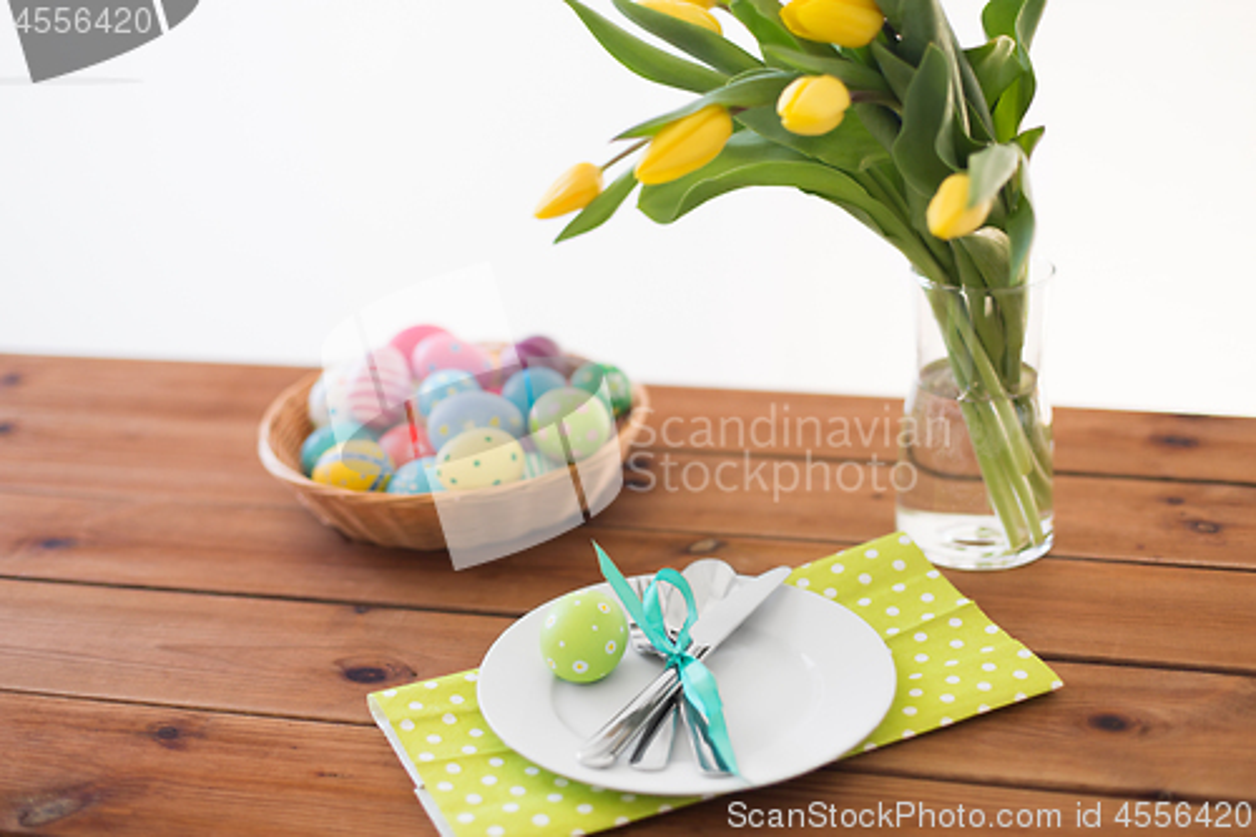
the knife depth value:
35.0 inches
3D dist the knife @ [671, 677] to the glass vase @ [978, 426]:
9.6 inches
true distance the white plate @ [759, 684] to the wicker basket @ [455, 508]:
9.5 inches
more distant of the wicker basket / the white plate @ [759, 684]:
The wicker basket
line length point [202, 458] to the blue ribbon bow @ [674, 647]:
18.6 inches
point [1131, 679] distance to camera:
35.7 inches
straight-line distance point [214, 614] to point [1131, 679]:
20.4 inches
